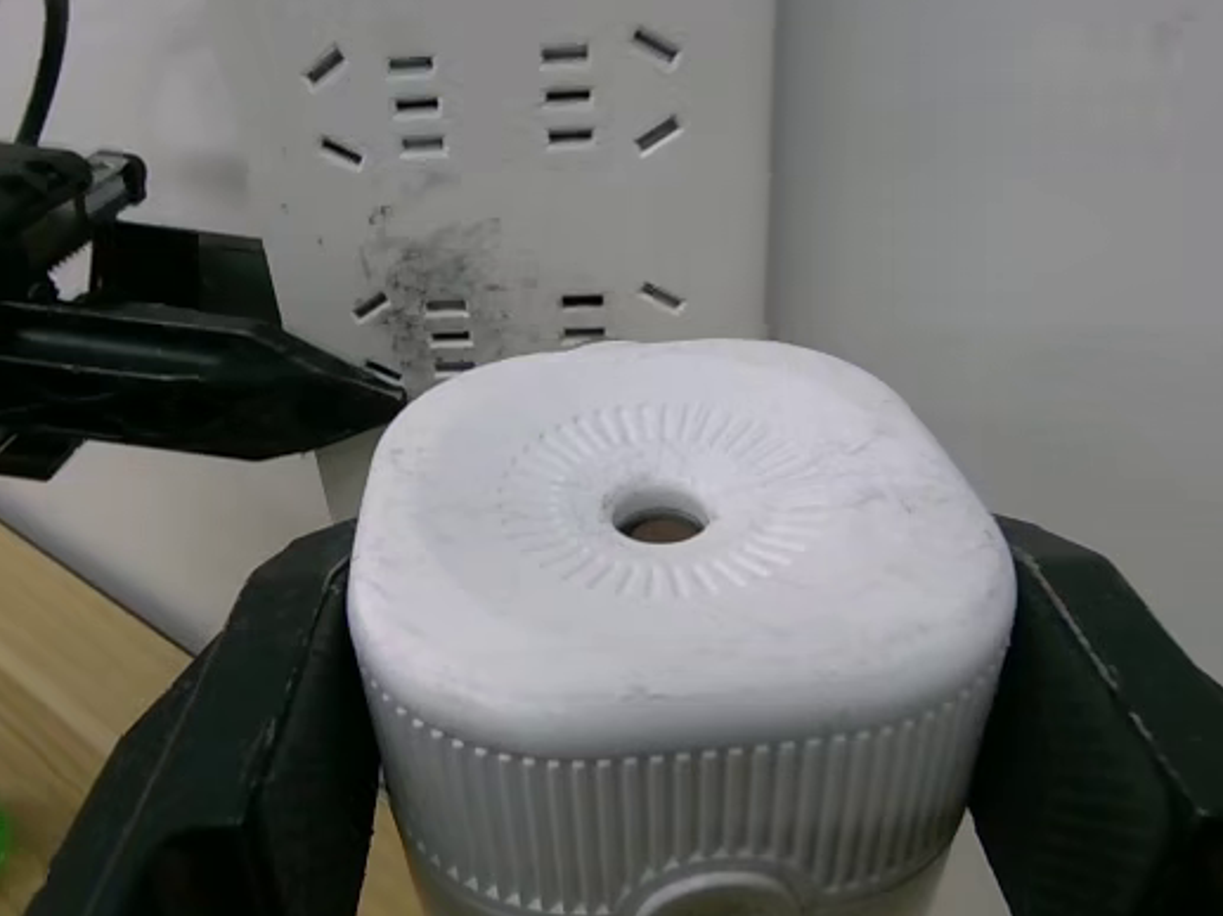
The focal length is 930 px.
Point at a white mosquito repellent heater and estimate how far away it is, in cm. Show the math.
Location: (670, 557)
Opposite edges: (363, 671), (999, 671)
Apparent size = 999 - 363 = 636 px
Real size ≈ 4.9 cm
Depth = focal length * real size / apparent size = 930 * 4.9 / 636 = 7.2 cm
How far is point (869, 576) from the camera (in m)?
0.07
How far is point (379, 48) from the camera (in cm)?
14.1
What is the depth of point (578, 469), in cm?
8.9
